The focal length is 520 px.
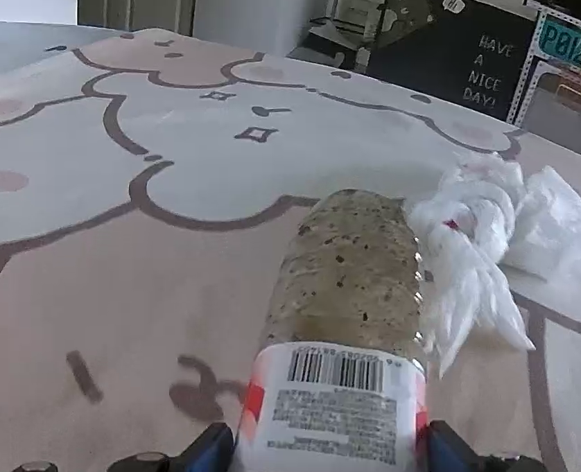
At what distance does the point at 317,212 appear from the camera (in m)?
0.19

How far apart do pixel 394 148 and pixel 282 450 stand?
0.36 meters

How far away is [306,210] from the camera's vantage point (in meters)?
0.33

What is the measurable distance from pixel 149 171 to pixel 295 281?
0.723ft

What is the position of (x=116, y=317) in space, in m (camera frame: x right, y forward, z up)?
(-0.082, 0.233, -0.037)

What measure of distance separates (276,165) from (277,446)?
0.28 metres

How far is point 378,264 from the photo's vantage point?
0.17 metres

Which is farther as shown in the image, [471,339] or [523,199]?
[523,199]

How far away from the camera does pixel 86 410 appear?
18.9 centimetres

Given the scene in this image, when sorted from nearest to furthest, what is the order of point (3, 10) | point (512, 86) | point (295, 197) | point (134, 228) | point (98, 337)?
point (98, 337) < point (134, 228) < point (295, 197) < point (3, 10) < point (512, 86)

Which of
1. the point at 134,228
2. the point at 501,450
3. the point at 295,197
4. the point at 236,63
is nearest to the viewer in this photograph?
the point at 501,450

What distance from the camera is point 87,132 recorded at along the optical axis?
0.40m

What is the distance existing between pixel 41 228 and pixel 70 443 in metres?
0.15

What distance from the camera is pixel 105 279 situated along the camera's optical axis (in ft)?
0.84

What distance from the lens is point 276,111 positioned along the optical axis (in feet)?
1.53

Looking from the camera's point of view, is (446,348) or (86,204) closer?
(446,348)

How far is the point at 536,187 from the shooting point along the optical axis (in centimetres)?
30.2

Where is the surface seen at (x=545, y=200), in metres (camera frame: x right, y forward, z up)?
(0.159, 0.299, 0.026)

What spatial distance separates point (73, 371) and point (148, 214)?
12.5 cm

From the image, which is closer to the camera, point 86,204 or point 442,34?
point 86,204

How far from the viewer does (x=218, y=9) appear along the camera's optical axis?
2161 millimetres

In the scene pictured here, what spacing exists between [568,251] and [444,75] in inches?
72.58

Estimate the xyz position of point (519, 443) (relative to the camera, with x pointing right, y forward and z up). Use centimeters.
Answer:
(10.1, 20.0, -9.0)
